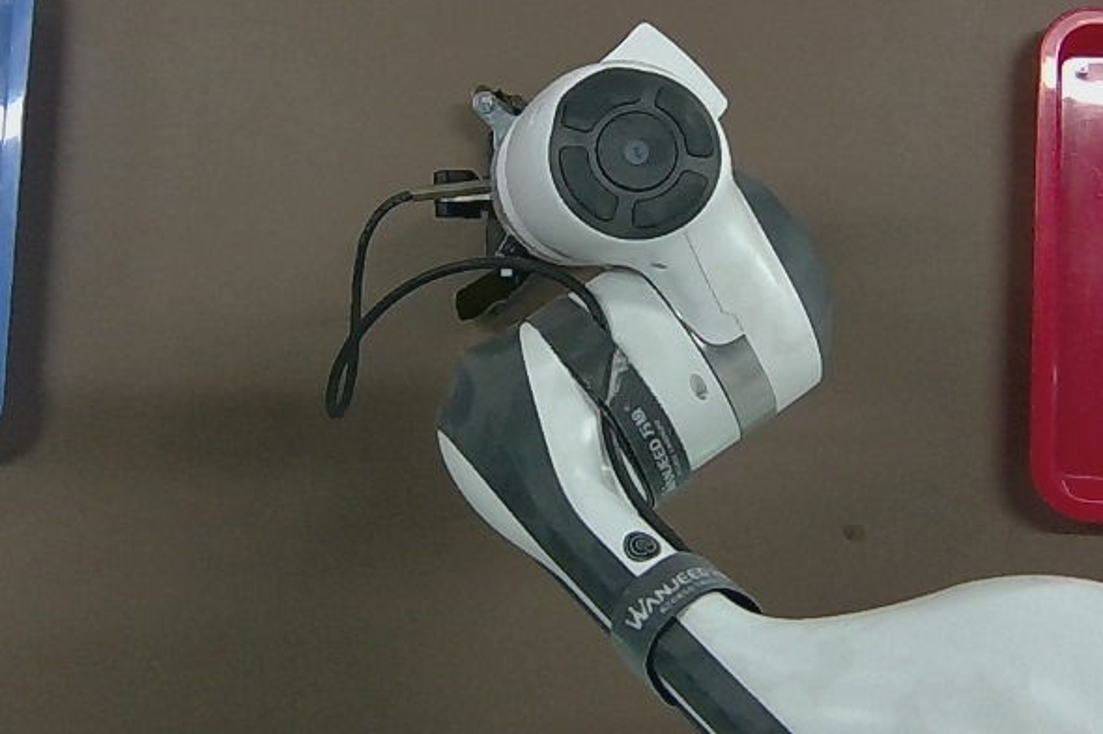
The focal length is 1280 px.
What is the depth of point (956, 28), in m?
0.87
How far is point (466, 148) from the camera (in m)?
0.87
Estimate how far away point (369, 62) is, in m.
0.87
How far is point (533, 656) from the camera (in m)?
0.82
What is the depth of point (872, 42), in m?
0.87
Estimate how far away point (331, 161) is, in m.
0.86
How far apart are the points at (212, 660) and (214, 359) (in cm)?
19.4
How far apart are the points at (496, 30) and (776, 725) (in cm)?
55.3
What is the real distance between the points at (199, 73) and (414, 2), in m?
0.15
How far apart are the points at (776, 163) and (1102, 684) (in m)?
0.51
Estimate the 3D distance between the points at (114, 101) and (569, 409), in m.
0.49
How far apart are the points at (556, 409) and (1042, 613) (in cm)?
20.3
